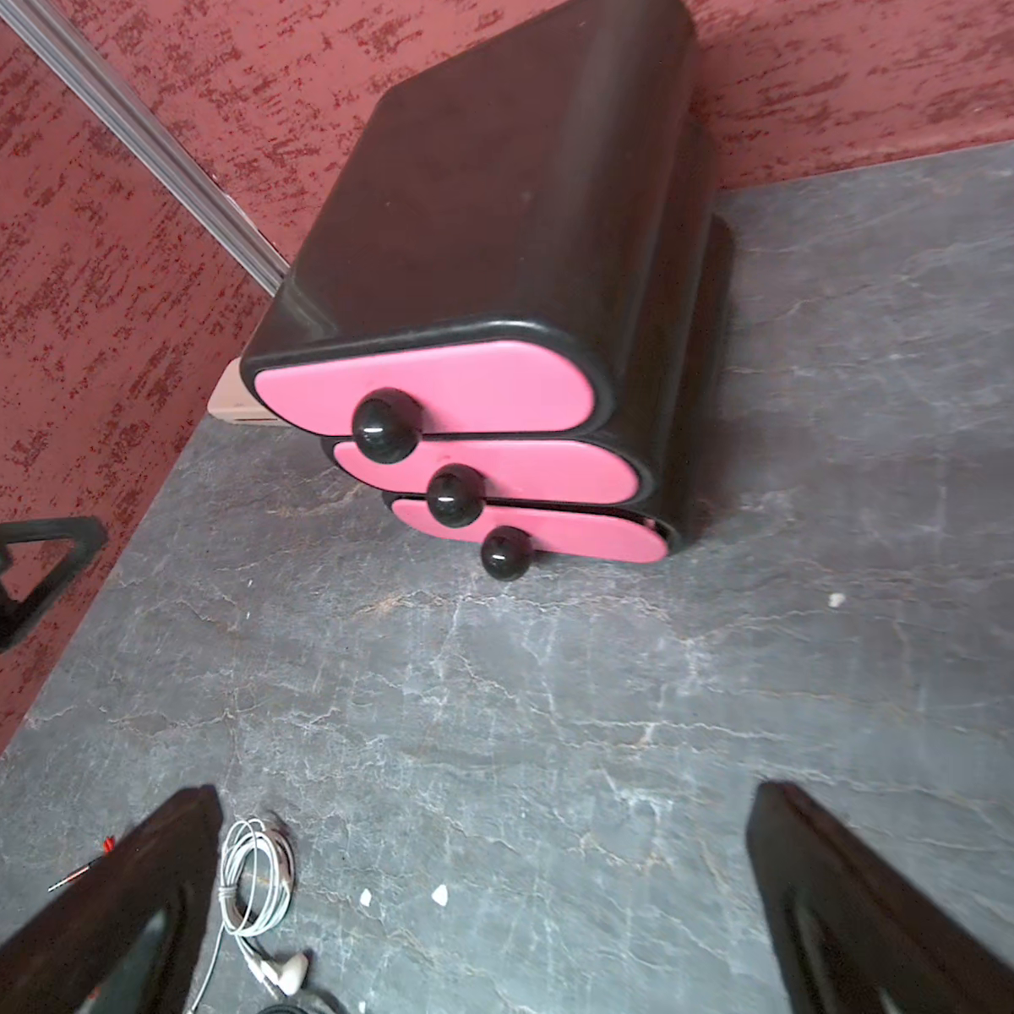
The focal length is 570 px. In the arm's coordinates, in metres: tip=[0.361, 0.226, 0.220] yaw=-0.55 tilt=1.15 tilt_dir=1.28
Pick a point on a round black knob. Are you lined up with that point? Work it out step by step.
Round black knob: at (388, 413)
Going straight down, the gripper lands at: (717, 886)
Error right in the image ≈ -0.066 m
Error up in the image ≈ 0.148 m
Image right, in the arm's axes = (cos(yaw), sin(yaw)) = (cos(-0.55), sin(-0.55)) = (0.853, -0.523)
Image up, in the arm's axes = (-sin(yaw), cos(yaw)) = (0.523, 0.853)
Move = error right × image right + error up × image up = -0.066 × (0.853, -0.523) + 0.148 × (0.523, 0.853) = (0.021, 0.161) m
Goal = tip + move = (0.361, 0.226) + (0.021, 0.161) = (0.382, 0.387) m
Length of the move = √(0.021² + 0.161²) = 0.162 m
Lined up (within 0.02 m)? 0.162 ≥ 0.02, so no
